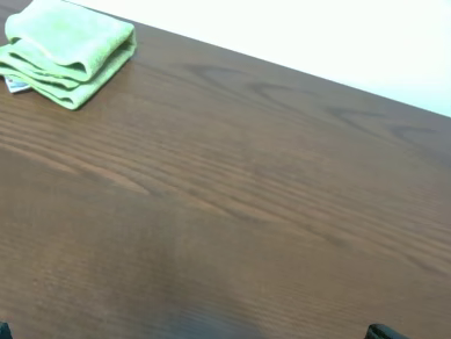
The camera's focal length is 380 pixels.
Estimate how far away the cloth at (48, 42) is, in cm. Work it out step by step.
Physical span ~ 12.3 cm
Opposite edges: (6, 22), (114, 73)
Span in pixels = sqrt((114 - 6)**2 + (73 - 22)**2) = 119 px
Depth = focal length * physical span / span in pixels = 380 * 12.3 / 119 = 39.3 cm
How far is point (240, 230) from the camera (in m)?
0.314
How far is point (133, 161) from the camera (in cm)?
34.3
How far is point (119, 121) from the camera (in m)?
0.380
